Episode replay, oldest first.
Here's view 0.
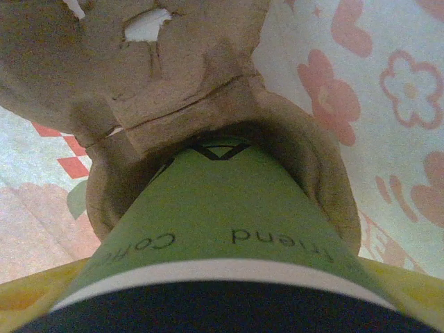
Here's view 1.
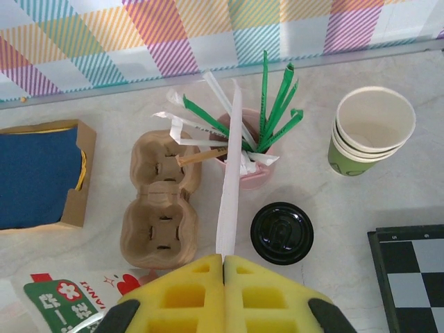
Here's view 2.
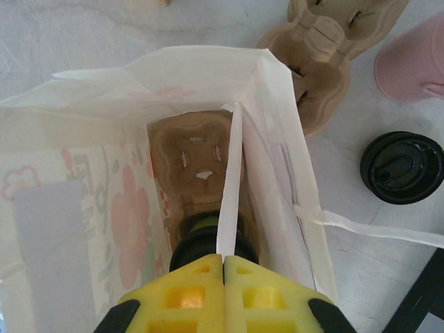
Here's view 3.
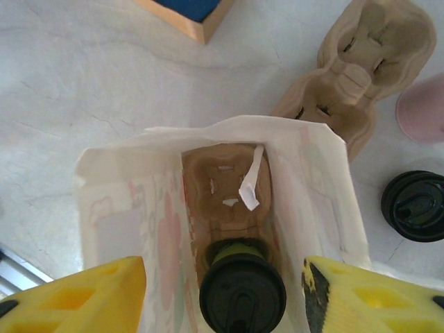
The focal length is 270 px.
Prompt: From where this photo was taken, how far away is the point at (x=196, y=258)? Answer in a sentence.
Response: Judging by eye, the point at (x=196, y=258) is 13.8 inches from the camera.

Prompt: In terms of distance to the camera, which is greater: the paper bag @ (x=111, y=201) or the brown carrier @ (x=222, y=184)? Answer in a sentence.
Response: In terms of distance to the camera, between the paper bag @ (x=111, y=201) and the brown carrier @ (x=222, y=184) the larger belongs to the brown carrier.

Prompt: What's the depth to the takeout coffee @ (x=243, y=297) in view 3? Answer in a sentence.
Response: Relative to the camera, the takeout coffee @ (x=243, y=297) in view 3 sits at a depth of 10.4 inches.

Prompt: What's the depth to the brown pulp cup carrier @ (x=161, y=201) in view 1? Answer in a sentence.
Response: Measured from the camera, the brown pulp cup carrier @ (x=161, y=201) in view 1 is 16.0 inches away.

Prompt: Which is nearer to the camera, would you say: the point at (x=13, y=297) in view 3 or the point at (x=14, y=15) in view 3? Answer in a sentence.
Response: The nearer to the camera, of the point at (x=13, y=297) in view 3 and the point at (x=14, y=15) in view 3, is the point at (x=13, y=297) in view 3.

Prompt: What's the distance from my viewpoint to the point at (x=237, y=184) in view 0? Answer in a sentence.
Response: Relative to the camera, the point at (x=237, y=184) in view 0 sits at a depth of 3.1 inches.

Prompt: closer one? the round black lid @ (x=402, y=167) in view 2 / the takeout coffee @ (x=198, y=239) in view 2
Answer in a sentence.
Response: The round black lid @ (x=402, y=167) in view 2 and the takeout coffee @ (x=198, y=239) in view 2 differ in depth, and the closer of them is the takeout coffee.

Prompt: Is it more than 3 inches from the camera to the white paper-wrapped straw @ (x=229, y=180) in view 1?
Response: Yes.

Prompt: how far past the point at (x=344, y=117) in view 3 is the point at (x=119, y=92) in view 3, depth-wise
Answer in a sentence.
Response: Compared with the point at (x=344, y=117) in view 3, the point at (x=119, y=92) in view 3 is farther from the lens by 2.3 inches.

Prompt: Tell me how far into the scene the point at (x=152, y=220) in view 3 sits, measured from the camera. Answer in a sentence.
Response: Looking through the camera, the point at (x=152, y=220) in view 3 is about 7.9 inches away.

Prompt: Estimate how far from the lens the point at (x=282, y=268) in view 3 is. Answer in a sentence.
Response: Along the camera's viewing axis, the point at (x=282, y=268) in view 3 is 13.4 inches out.

